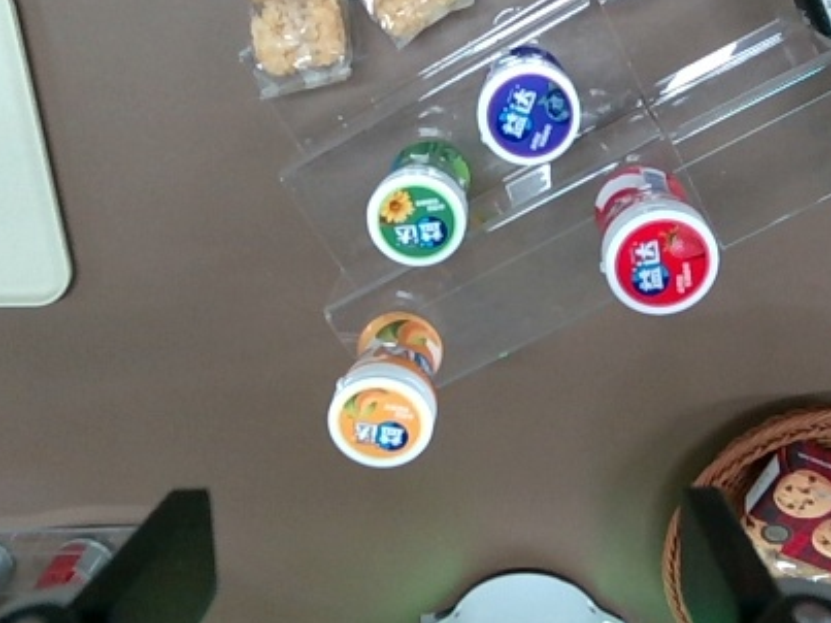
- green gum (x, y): (421, 215)
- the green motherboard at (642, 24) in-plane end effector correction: not in frame
